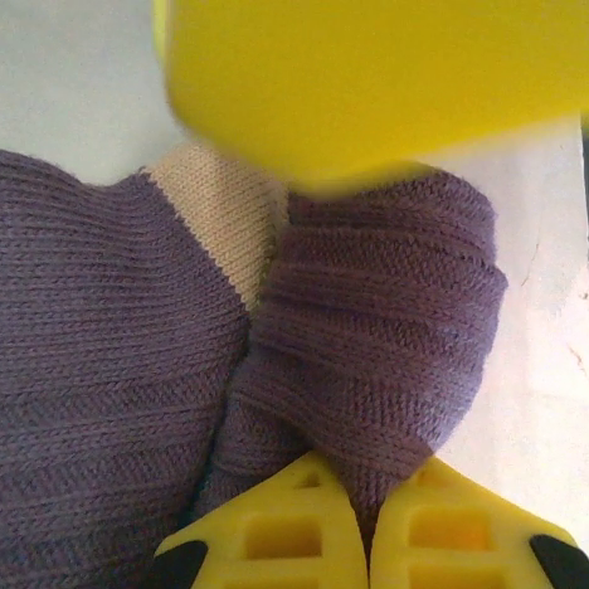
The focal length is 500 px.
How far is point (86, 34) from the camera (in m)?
0.103
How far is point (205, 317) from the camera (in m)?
0.097
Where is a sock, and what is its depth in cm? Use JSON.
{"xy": [361, 370], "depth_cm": 7.9}
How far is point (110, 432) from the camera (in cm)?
8.3
